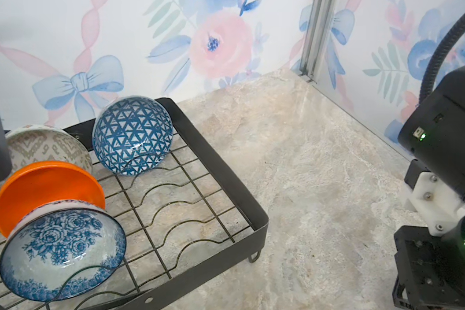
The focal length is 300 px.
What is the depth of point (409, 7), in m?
0.507
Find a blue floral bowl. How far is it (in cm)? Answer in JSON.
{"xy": [63, 252], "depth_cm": 35.3}
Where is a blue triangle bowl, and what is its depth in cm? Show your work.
Pixel: (132, 135)
Endpoints: (95, 152), (171, 119)
Size in the image = sqrt((171 - 95)^2 + (152 - 119)^2) = 83 px
Physical size ≈ 11.7 cm
Distance from the camera = focal length * physical size / size in the image = 300 * 11.7 / 83 = 42.3 cm
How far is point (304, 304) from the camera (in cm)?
36.0
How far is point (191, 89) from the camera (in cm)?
61.9
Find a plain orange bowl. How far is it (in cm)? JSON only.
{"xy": [42, 184], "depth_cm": 33.1}
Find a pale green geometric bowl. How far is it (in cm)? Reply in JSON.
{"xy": [42, 146], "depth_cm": 35.4}
